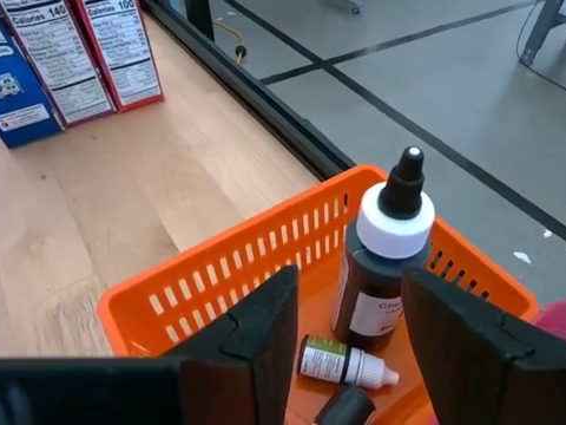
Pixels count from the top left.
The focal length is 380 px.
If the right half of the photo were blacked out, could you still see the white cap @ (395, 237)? no
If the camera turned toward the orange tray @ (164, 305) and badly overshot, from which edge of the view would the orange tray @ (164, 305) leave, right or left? right
